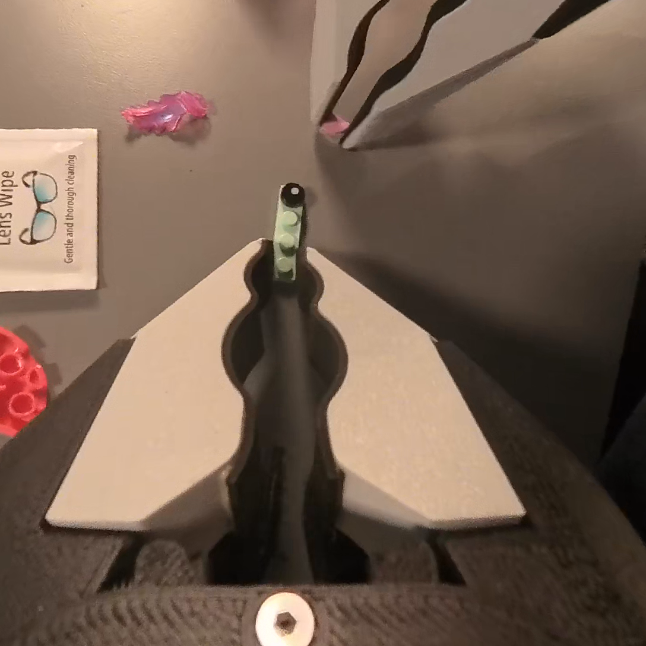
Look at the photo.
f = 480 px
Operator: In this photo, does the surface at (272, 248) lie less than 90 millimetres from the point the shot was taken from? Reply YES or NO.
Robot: NO
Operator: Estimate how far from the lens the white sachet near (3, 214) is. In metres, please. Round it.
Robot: 0.13 metres
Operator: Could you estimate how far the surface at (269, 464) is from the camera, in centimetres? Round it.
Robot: 14 centimetres
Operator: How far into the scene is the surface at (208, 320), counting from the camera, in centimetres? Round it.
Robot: 10 centimetres
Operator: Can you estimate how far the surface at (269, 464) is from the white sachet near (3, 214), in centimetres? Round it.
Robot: 11 centimetres
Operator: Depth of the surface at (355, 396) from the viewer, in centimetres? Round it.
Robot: 8 centimetres
